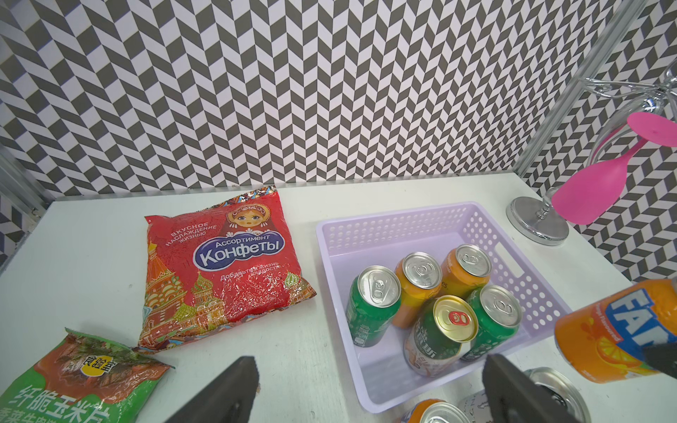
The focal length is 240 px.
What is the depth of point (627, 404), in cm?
36.2
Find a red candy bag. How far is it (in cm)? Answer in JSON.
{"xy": [224, 269], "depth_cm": 34.0}
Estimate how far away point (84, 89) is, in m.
0.360
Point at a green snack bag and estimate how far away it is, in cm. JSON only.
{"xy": [92, 382], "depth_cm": 24.9}
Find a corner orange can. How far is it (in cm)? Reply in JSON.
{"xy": [603, 335], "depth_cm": 22.2}
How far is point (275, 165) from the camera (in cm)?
53.8
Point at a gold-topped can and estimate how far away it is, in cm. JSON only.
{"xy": [445, 328], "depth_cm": 27.8}
